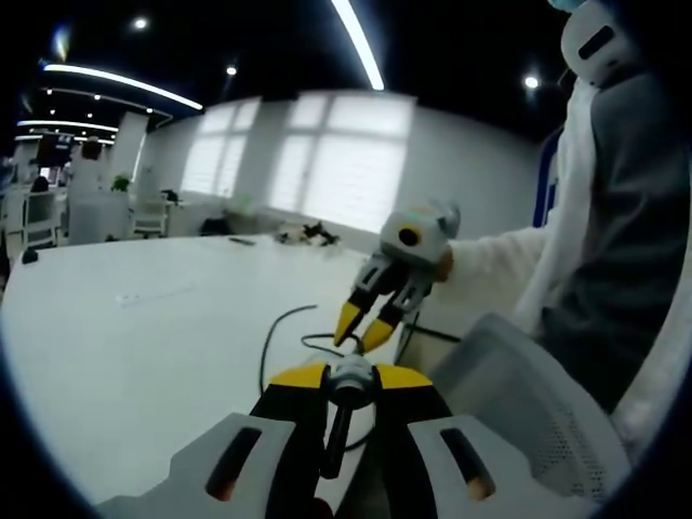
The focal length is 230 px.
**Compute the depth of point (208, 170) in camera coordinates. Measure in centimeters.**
302.4 cm

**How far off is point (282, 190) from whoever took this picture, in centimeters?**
270.8 cm

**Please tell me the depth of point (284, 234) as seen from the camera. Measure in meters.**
1.627 m

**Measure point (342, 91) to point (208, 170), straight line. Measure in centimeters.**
242.0 cm

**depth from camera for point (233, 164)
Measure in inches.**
113.4 in

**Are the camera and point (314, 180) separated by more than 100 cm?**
Yes

